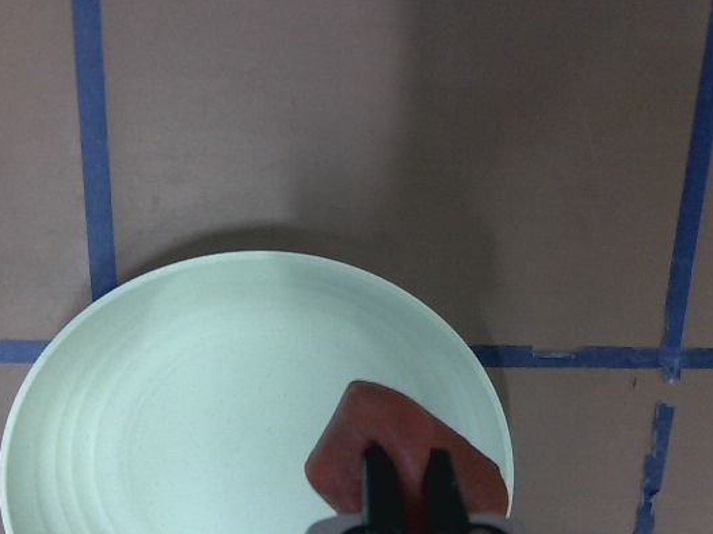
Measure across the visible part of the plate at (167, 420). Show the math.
True span ≈ 18.2 cm
Edge pixels: (0, 461), (476, 360)
Span in the image = √((476 − 0)² + (461 − 360)²) = 487 px
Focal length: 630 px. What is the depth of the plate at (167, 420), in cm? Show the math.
Depth = focal length × true span / span in the image = 630 × 18.2 / 487 = 23.5 cm
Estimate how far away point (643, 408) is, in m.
0.28
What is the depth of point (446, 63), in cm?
24.0
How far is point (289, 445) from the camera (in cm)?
26.7
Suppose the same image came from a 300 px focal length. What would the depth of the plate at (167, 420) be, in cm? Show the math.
Depth = focal length × true span / span in the image = 300 × 18.2 / 487 = 11.2 cm
